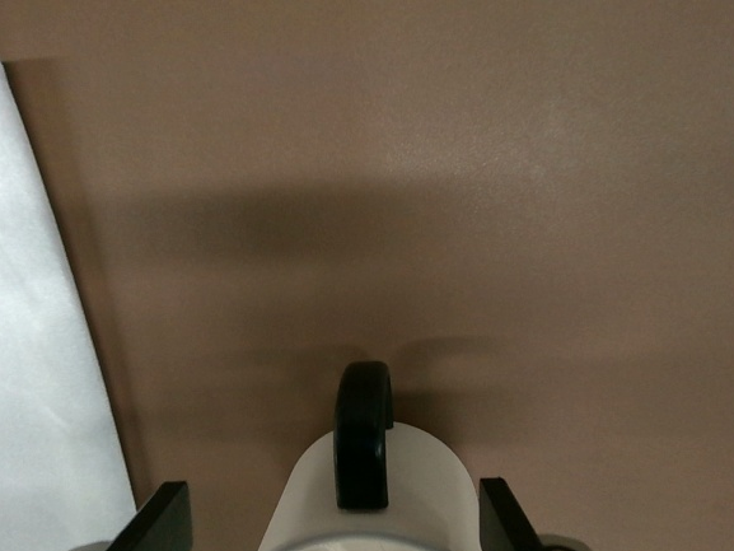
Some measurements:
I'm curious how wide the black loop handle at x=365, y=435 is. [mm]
15

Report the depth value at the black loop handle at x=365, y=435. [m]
0.149

